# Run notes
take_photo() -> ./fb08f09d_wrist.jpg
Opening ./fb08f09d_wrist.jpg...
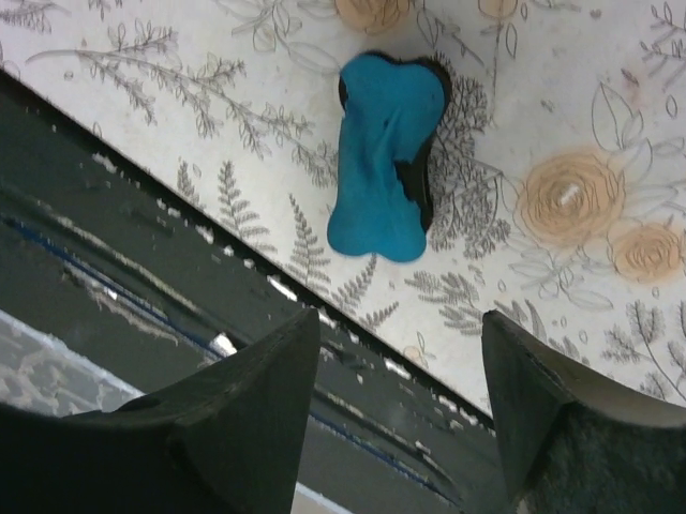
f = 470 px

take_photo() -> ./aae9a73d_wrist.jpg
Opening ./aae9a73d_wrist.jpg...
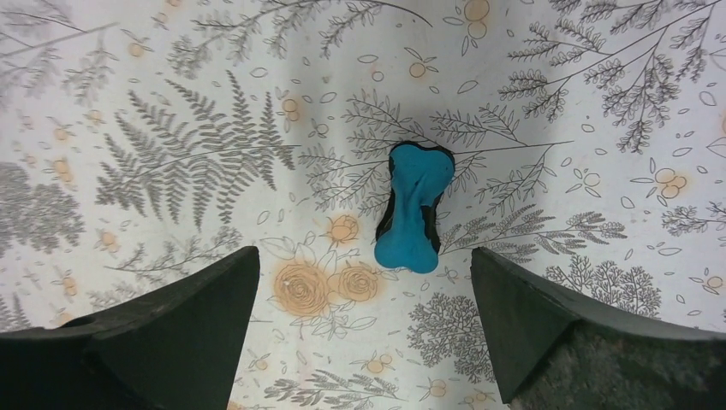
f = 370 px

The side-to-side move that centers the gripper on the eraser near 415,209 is 2.8cm right.
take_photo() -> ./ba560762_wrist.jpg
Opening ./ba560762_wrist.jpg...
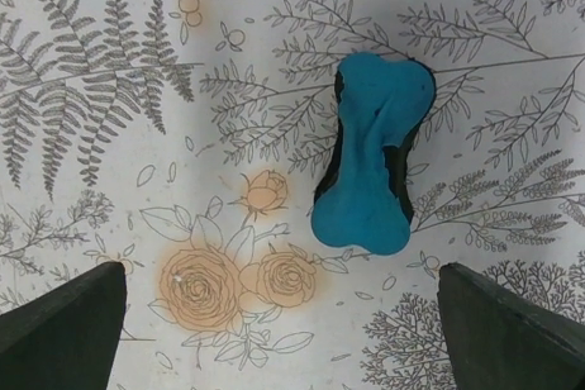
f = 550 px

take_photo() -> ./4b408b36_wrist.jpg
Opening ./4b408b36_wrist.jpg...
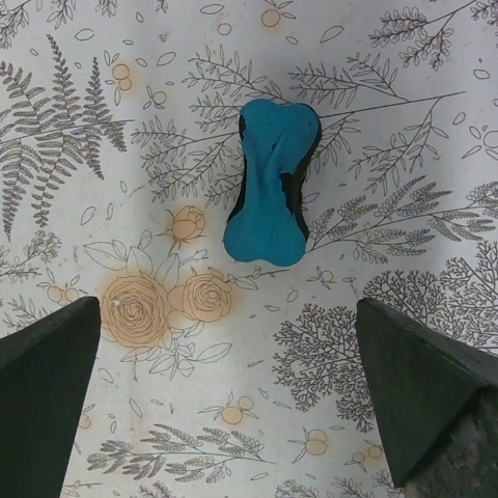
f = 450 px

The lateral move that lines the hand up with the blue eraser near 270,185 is 1.9cm right.
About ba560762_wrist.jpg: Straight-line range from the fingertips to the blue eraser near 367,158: 6.8cm.
